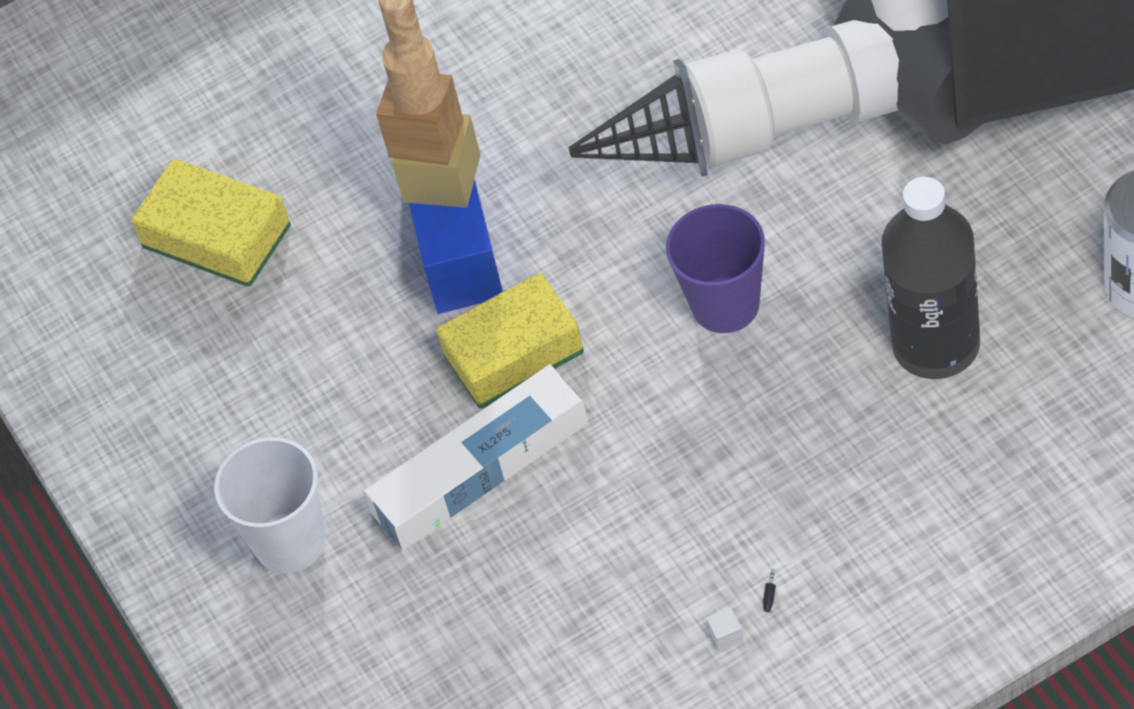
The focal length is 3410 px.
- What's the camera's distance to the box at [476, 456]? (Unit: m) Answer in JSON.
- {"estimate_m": 2.61}
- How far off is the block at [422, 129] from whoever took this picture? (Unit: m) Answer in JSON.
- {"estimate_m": 2.63}
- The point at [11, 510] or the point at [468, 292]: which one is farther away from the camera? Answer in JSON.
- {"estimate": "point at [11, 510]"}
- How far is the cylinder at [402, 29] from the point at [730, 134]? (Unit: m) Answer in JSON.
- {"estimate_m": 0.27}
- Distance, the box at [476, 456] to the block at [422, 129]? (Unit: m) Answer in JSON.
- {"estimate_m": 0.26}
